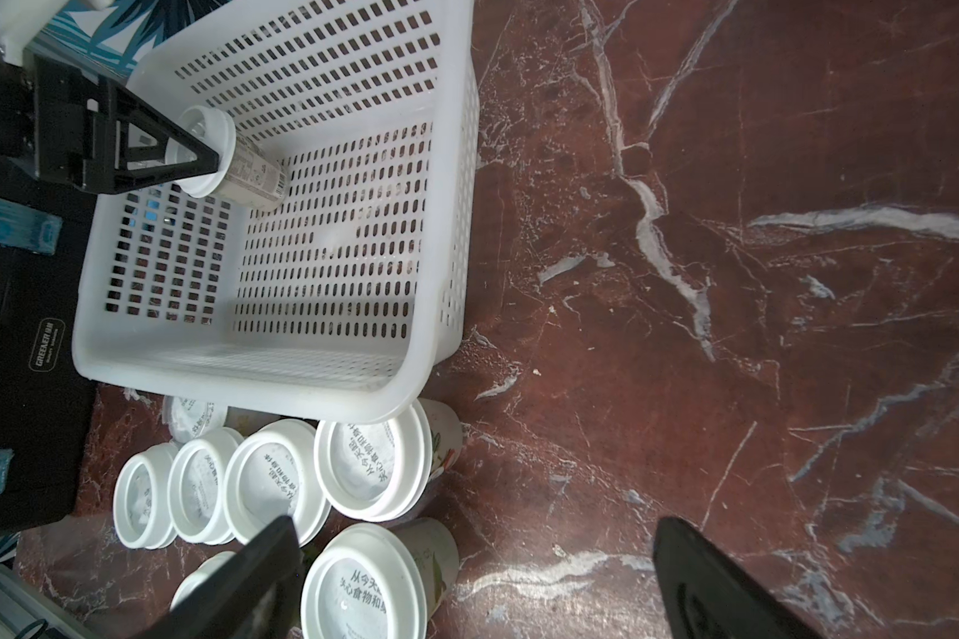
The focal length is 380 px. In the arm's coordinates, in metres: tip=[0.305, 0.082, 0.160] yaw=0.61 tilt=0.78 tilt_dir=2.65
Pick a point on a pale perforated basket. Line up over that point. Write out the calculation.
Pale perforated basket: pixel (295, 311)
Going straight down, the gripper lands at: (576, 465)
Gap right in the image ~ -0.247 m
Gap up in the image ~ 0.111 m
Image right, in the arm's axes = (cos(yaw), sin(yaw)) = (cos(0.61), sin(0.61)) = (0.820, 0.573)
Image up, in the arm's axes = (-sin(yaw), cos(yaw)) = (-0.573, 0.820)
Move = gap right * image right + gap up * image up = -0.247 * (0.820, 0.573) + 0.111 * (-0.573, 0.820) = (-0.266, -0.051) m
Target = tip + move = (0.305, 0.082) + (-0.266, -0.051) = (0.039, 0.031) m
Distance to move = sqrt((-0.266)**2 + (-0.051)**2) = 0.271 m
Lined up before moving (within 0.02 m)? 0.271 >= 0.02, so no
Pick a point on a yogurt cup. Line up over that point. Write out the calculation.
Yogurt cup: pixel (377, 462)
Going straight down, the gripper lands at: (576, 465)
Gap right in the image ~ -0.101 m
Gap up in the image ~ 0.002 m
Image right, in the arm's axes = (cos(yaw), sin(yaw)) = (cos(0.61), sin(0.61)) = (0.820, 0.573)
Image up, in the arm's axes = (-sin(yaw), cos(yaw)) = (-0.573, 0.820)
Move = gap right * image right + gap up * image up = -0.101 * (0.820, 0.573) + 0.002 * (-0.573, 0.820) = (-0.084, -0.056) m
Target = tip + move = (0.305, 0.082) + (-0.084, -0.056) = (0.221, 0.026) m
Distance to move = sqrt((-0.084)**2 + (-0.056)**2) = 0.101 m
Lined up before moving (within 0.02 m)? 0.101 >= 0.02, so no
